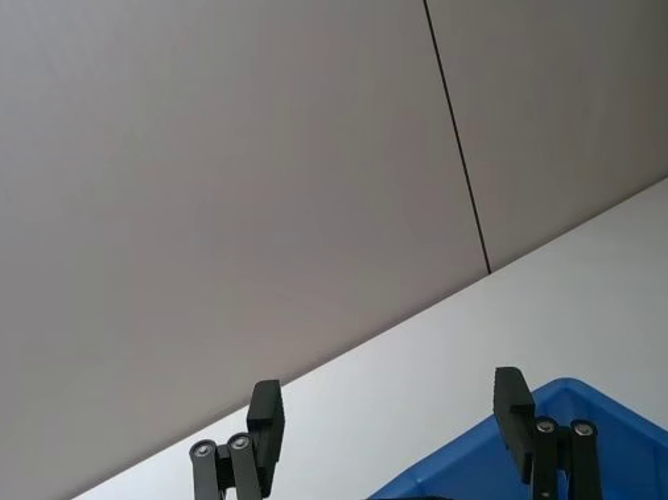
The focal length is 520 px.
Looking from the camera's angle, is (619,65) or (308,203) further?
(619,65)

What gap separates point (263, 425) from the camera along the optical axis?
167mm

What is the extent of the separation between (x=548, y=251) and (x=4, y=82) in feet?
2.01

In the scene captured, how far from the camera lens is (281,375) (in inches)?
22.56

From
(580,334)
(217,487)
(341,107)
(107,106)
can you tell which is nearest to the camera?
(217,487)

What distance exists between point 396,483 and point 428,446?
128 mm

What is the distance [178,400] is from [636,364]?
426mm

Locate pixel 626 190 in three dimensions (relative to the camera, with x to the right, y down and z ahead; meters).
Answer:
(0.428, -0.086, 0.733)

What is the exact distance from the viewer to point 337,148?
21.43 inches

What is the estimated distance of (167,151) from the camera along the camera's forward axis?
0.48 meters

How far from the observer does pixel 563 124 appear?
0.66 metres

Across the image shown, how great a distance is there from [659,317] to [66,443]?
563 mm

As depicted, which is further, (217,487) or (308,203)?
(308,203)

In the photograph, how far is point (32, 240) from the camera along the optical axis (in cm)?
45.1

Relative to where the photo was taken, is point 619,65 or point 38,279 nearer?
point 38,279

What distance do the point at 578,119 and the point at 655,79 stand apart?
0.519 feet

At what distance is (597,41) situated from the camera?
0.65 m

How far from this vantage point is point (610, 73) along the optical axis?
67.2 cm

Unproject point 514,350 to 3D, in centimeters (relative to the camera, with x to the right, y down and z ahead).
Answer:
(17.6, 9.7, 50.4)

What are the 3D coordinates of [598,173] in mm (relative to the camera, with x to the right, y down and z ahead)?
(371, -107, 703)

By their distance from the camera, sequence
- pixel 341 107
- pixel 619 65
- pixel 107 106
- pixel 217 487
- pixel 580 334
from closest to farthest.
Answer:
pixel 217 487
pixel 107 106
pixel 580 334
pixel 341 107
pixel 619 65

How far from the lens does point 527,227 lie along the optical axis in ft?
2.21

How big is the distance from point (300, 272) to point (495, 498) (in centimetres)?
29.7
